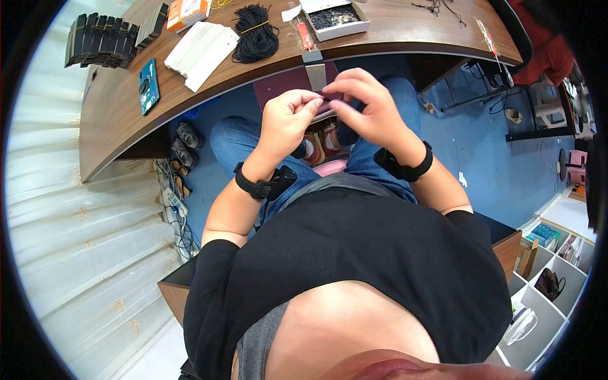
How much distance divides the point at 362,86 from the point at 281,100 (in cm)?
10.7

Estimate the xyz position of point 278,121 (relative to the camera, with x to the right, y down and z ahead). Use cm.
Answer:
(-3.2, -8.0, 24.2)

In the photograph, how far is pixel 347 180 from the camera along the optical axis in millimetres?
390

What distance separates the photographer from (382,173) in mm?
451

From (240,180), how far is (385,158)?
247 mm

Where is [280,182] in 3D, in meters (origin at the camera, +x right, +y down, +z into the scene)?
(-0.041, -0.003, 0.345)

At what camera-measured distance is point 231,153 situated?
482 millimetres

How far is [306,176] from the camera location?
513mm

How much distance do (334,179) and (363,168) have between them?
12.1cm

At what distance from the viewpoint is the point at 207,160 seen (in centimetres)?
109.3

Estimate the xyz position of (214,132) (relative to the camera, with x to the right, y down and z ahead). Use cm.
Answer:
(-24.0, -13.8, 47.9)

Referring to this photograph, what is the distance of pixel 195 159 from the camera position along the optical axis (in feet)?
3.65

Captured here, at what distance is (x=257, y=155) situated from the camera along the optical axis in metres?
0.27

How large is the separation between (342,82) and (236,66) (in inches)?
8.21

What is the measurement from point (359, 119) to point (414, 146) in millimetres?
93

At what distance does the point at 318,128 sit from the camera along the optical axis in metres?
0.84

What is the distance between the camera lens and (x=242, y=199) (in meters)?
0.31
